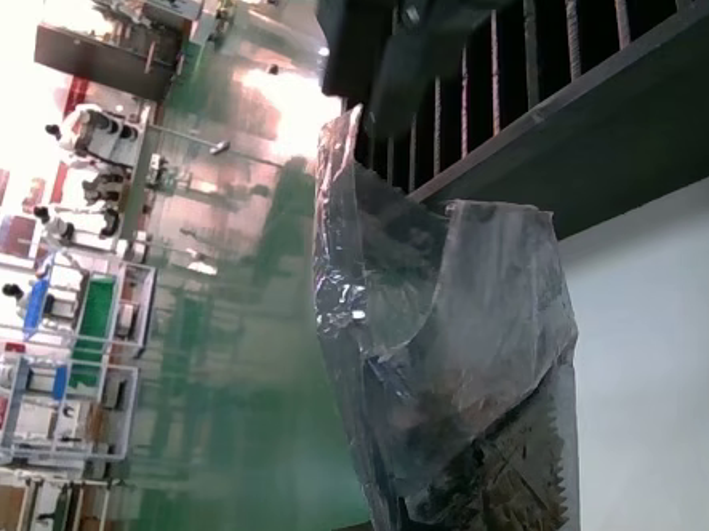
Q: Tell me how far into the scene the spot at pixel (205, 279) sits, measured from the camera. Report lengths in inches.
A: It's about 196.4 in away.
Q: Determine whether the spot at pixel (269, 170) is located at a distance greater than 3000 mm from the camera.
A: yes
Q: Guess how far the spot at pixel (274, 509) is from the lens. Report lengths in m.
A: I'd say 2.979 m.
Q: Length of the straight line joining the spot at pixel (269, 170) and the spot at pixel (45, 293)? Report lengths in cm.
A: 319.6 cm or so.
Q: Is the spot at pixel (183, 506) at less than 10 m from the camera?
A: yes
